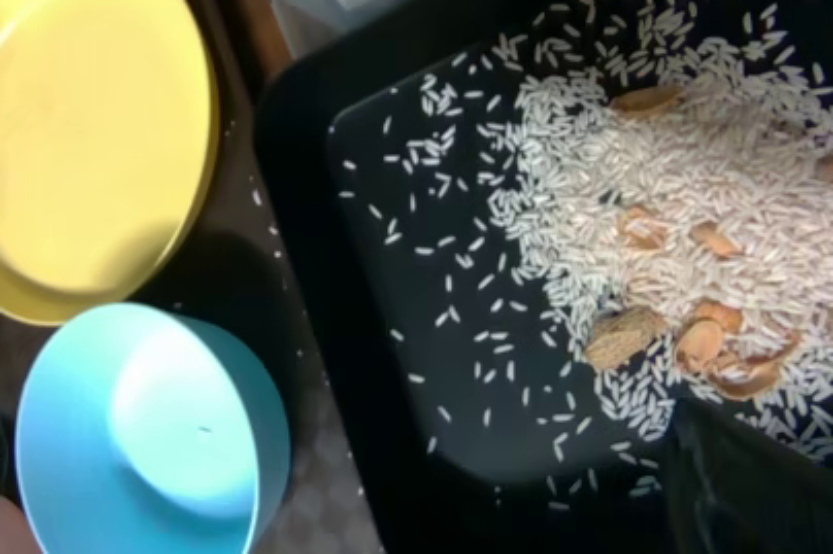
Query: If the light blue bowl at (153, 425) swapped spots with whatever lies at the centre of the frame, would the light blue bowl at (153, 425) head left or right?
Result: right
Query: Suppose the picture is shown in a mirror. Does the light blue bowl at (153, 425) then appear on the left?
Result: no
